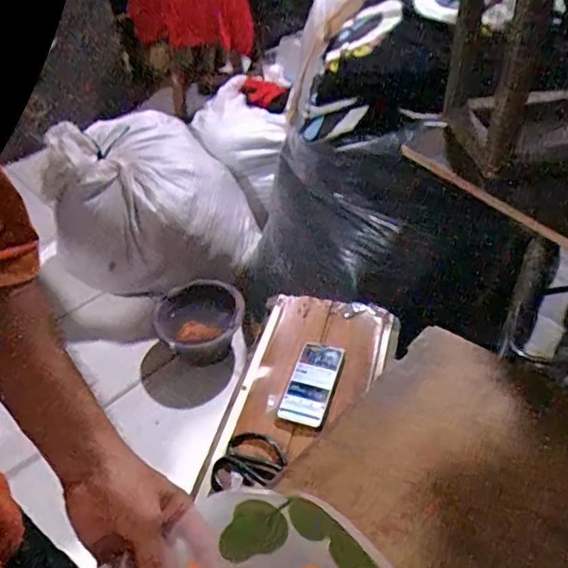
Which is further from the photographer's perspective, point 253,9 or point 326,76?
point 253,9

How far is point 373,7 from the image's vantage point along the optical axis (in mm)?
1236

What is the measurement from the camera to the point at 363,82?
1.142 metres

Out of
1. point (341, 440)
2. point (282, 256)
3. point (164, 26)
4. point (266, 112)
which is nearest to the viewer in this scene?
point (341, 440)

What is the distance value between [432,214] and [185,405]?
909 mm

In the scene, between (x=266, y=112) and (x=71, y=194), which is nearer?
(x=71, y=194)

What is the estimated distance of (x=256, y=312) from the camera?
1640 millimetres

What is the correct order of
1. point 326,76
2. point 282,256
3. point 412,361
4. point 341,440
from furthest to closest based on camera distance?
1. point 282,256
2. point 326,76
3. point 412,361
4. point 341,440

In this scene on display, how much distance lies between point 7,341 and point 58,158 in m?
1.246

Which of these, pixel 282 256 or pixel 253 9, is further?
pixel 253 9

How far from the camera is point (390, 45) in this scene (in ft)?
3.489

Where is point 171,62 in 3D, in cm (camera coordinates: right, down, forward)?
(-51.6, -101.7, 251.1)

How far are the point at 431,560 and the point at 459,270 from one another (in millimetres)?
769

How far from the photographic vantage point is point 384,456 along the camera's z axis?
23.33 inches

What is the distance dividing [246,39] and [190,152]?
96.4cm

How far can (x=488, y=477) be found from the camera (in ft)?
1.850

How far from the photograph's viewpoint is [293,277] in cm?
153.2

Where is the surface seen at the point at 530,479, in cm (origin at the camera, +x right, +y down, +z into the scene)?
(25.0, 19.8, 55.5)

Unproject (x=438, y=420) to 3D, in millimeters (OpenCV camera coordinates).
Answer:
(174, 154, 616)

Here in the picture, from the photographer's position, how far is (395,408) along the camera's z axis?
632mm

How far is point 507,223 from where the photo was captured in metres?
1.020

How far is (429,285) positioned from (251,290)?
59.3cm

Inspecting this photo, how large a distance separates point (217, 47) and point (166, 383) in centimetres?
157.3
